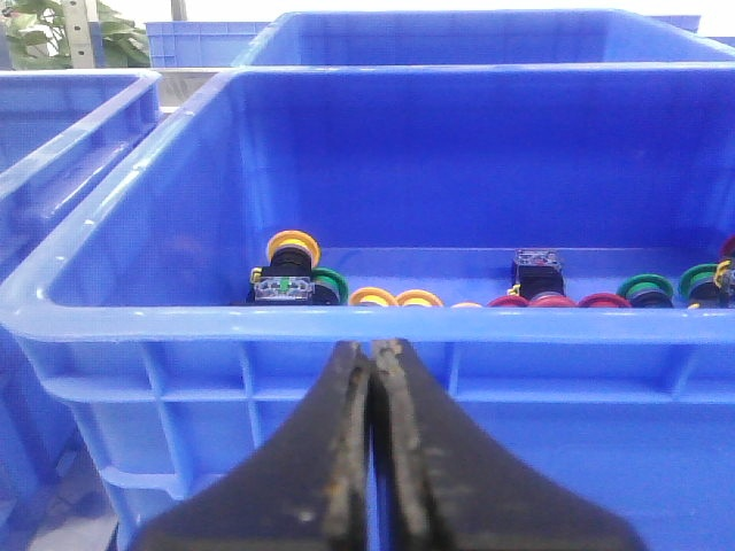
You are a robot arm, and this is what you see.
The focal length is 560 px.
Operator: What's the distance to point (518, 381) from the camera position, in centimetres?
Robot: 18.3
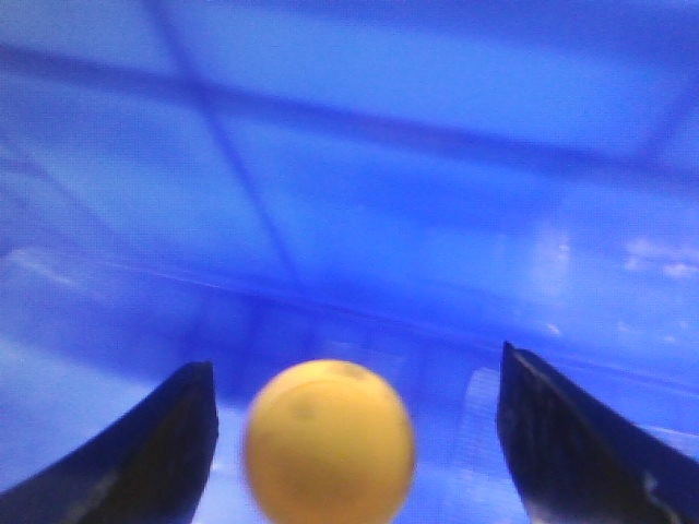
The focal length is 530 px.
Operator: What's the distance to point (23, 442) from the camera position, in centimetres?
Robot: 19.8
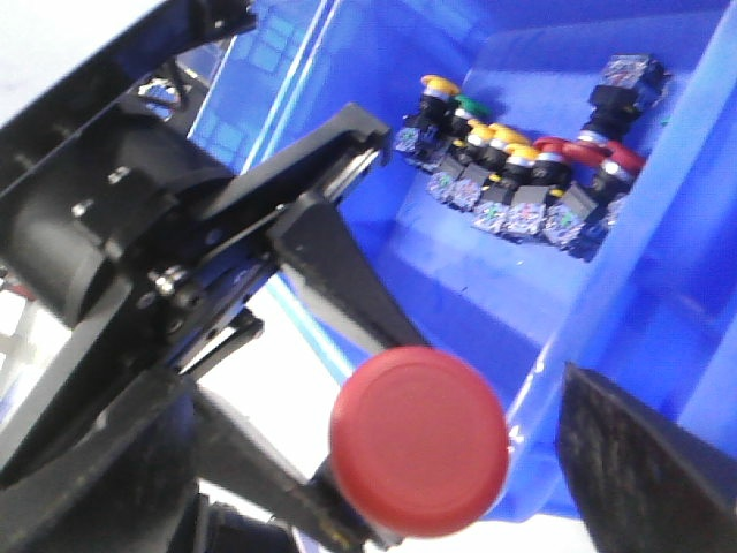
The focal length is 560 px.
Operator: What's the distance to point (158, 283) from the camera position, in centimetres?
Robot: 15.1
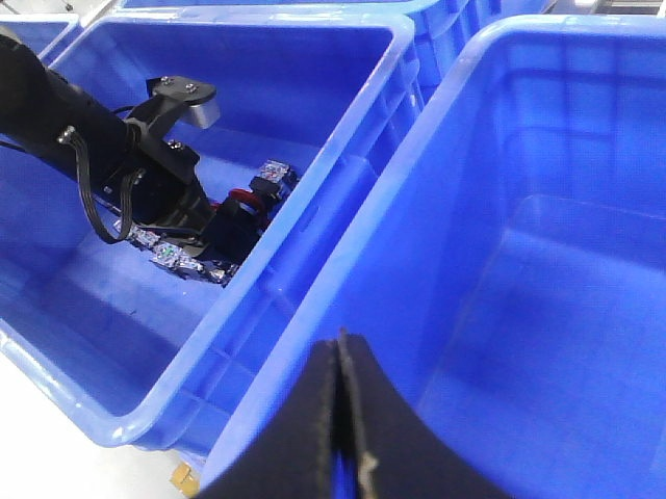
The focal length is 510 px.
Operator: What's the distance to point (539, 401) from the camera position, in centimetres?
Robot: 31.6
